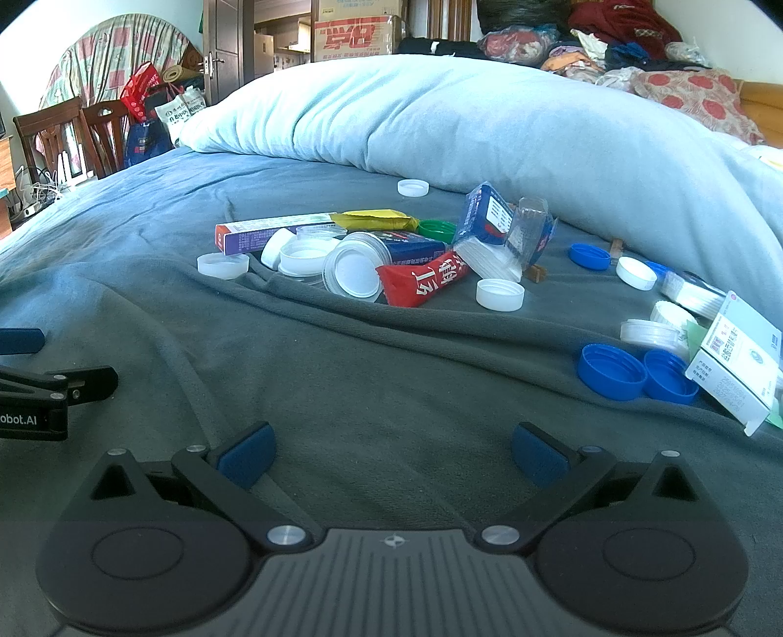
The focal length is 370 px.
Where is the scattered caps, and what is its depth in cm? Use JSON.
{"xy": [499, 295], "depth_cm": 22.7}
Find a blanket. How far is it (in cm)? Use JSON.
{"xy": [342, 372], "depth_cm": 17.8}
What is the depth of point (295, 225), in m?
0.28
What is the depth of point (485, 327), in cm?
19.8
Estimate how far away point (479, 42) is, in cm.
119.7
